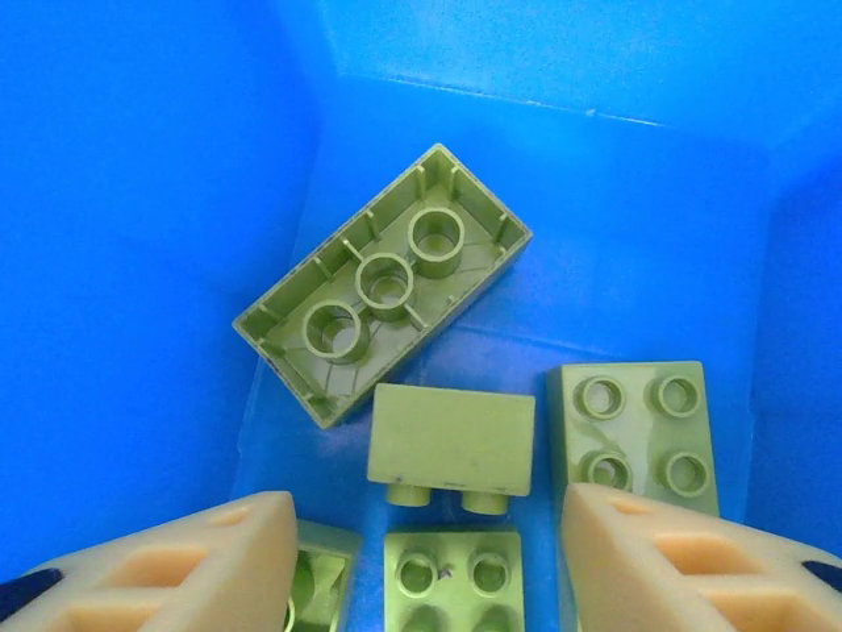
Move the jaws to point at the lime green square brick seen at (449, 582): how far each way?
1) right: 0.2 inches, down: 1.2 inches
2) right: 0.2 inches, up: 1.2 inches
=> 1
How far must I push the gripper forward so the fingertips line up with the lime green square brick seen at (449, 582) in inches?
=> 0.3 inches
what's the forward distance to the lime green lego seen at (425, 246) from the fingertips along the tool axis
1) 4.7 inches
2) 2.2 inches
=> 2
From the wrist cam's point of view, where is the lime green lego seen at (425, 246) relative to the gripper's aim, horizontally and vertically?
1) left: 0.0 inches, up: 1.3 inches
2) left: 0.0 inches, down: 1.3 inches
=> 1
